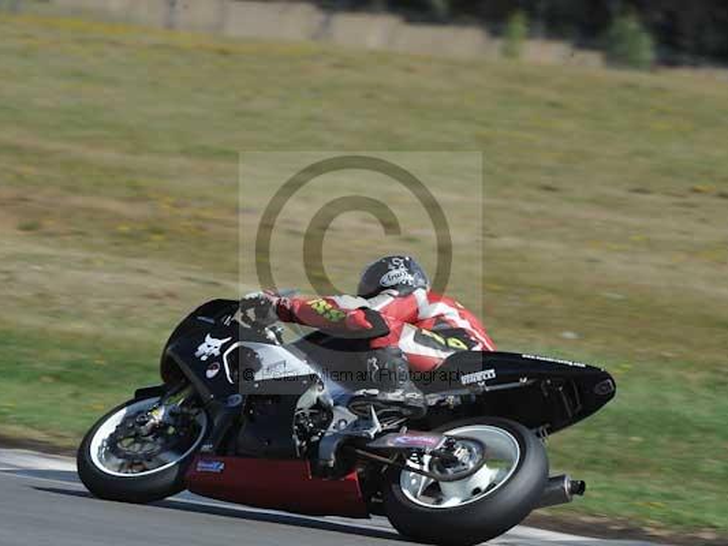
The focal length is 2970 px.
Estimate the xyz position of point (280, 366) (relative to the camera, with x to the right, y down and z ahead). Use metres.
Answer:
(-0.46, 0.52, 16.55)

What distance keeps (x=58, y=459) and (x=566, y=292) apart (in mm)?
15529

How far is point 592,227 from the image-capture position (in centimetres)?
4119

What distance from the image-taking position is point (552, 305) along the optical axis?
33.3 metres

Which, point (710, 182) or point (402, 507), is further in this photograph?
point (710, 182)

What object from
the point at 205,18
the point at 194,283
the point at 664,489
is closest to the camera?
the point at 664,489

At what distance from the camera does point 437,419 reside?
52.1ft

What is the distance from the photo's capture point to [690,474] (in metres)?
21.2

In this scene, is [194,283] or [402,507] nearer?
[402,507]

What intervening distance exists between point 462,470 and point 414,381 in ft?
3.92

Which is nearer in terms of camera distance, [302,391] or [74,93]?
[302,391]

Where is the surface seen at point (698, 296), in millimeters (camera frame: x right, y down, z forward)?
(3959, 283, 35192)

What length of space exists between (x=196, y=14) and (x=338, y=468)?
58.0 metres

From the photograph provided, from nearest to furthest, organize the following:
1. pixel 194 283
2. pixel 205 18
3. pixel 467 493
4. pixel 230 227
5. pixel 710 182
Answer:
pixel 467 493 < pixel 194 283 < pixel 230 227 < pixel 710 182 < pixel 205 18

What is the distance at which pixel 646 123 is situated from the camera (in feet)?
175

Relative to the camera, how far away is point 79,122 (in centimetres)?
4862

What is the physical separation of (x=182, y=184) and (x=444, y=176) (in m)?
5.30

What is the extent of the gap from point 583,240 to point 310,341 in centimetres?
2317

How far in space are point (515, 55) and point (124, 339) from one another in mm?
50619

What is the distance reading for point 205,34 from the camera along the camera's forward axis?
66.2m

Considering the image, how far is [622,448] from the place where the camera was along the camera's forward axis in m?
22.6

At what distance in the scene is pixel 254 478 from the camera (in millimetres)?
16046

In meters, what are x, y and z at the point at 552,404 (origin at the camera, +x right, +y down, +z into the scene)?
(1.00, 0.70, 15.73)
